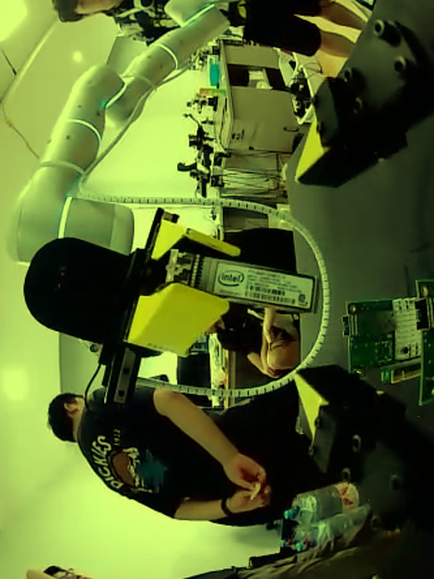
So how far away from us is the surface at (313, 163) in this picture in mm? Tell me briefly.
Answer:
It's 90 mm away.
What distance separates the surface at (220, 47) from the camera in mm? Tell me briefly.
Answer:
1783 mm, roughly.
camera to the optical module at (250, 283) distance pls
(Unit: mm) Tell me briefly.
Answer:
The camera is 95 mm from the optical module at (250, 283).
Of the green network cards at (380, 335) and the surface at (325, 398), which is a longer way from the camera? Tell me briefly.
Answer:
I'd go with the green network cards at (380, 335).
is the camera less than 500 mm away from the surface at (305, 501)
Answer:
No
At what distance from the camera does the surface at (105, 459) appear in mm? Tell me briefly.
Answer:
It's about 662 mm away.
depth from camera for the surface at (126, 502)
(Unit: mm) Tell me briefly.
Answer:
The depth is 1904 mm.
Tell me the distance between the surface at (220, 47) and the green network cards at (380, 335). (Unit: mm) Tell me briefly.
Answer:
About 2747 mm apart.
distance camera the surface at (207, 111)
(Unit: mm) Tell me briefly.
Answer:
Estimated at 2647 mm.
